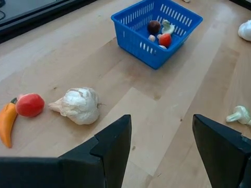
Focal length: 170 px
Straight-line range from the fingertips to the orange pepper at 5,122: 18.5cm.
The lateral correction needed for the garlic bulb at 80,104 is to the left.
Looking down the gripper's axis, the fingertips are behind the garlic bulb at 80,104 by 7.5cm.
